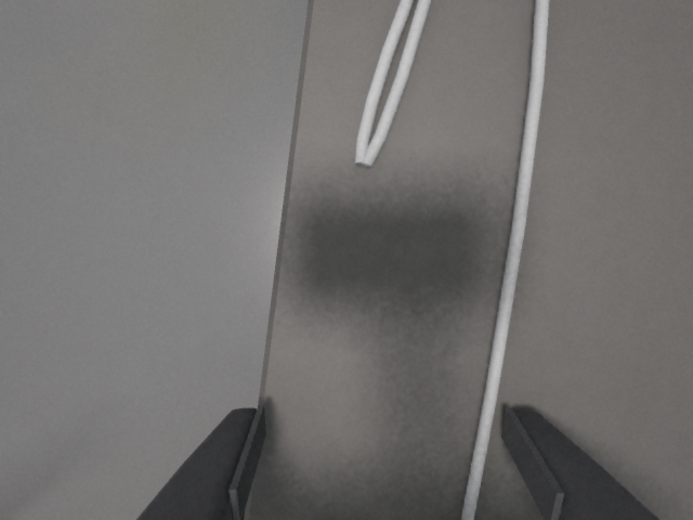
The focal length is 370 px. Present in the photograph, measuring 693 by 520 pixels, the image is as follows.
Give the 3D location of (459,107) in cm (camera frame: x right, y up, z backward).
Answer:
(3.0, 4.0, -9.8)

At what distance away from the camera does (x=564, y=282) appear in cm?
10.0

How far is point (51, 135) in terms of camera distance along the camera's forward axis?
0.802m

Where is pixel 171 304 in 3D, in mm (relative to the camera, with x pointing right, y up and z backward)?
(-381, -98, -809)

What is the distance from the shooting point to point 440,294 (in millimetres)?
102

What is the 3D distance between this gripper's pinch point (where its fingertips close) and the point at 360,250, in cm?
4.7

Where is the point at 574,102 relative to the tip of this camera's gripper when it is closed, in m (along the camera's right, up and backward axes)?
(0.049, 0.085, 0.004)

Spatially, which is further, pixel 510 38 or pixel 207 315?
pixel 207 315

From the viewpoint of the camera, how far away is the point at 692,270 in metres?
0.098

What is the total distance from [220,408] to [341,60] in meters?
0.858

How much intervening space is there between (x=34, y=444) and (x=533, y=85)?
3.824 ft

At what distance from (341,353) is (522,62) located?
0.300 feet

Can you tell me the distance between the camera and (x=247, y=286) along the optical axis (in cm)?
79.8

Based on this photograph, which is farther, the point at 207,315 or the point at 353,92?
the point at 207,315

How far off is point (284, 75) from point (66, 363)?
2.595 feet

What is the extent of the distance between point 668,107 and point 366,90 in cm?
7.8

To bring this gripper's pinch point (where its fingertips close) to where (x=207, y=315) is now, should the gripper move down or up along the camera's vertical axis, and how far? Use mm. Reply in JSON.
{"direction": "down", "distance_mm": 77}

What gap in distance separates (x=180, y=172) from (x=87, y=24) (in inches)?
14.40

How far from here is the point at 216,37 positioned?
0.770 metres

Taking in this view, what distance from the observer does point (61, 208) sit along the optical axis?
0.810 metres

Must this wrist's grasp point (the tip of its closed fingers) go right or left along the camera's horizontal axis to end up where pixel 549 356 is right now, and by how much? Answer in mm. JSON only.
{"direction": "right", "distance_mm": 45}

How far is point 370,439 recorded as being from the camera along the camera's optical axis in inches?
4.14

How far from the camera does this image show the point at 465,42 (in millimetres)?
97

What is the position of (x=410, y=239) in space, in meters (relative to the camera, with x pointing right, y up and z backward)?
(0.018, 0.005, -0.101)

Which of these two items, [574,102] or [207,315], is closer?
[574,102]
